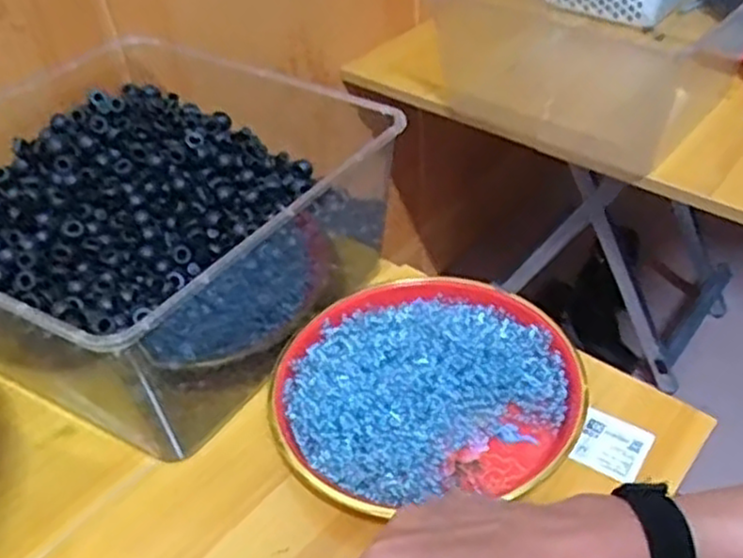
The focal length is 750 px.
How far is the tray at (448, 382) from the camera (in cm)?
54.9
